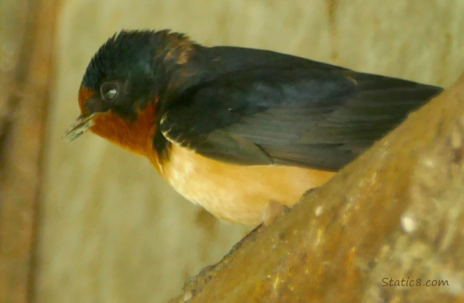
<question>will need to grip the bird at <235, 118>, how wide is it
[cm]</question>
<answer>~4.9 cm.</answer>
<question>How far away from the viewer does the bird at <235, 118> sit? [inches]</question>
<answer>~8.5 in.</answer>
